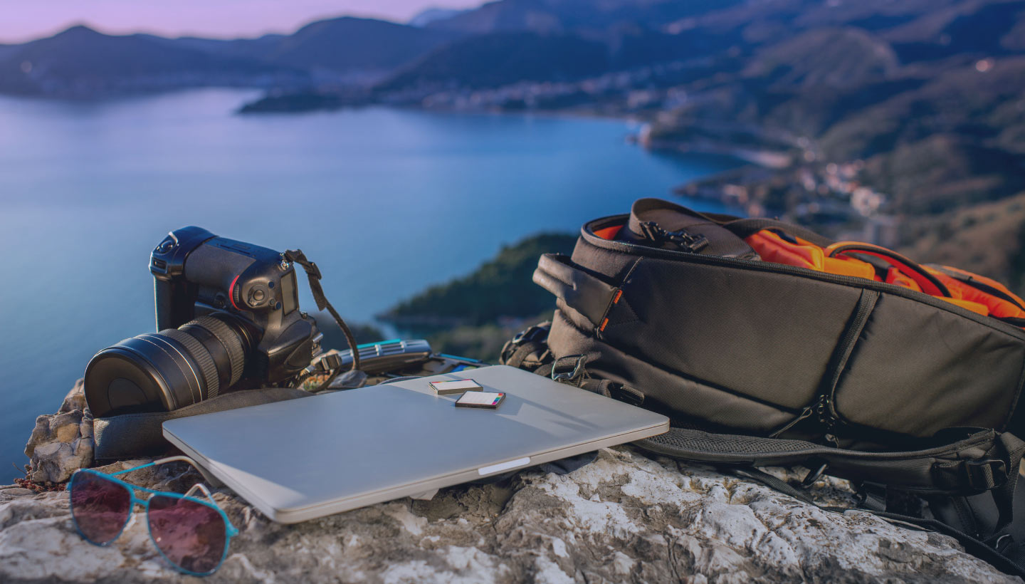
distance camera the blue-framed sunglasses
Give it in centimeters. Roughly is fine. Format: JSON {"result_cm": 42}
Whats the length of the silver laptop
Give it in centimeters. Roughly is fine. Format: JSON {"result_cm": 37}
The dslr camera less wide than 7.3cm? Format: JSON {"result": false}
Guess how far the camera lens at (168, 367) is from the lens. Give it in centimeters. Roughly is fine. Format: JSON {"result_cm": 56}
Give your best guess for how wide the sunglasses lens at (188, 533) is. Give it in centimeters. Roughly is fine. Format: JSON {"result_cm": 6}
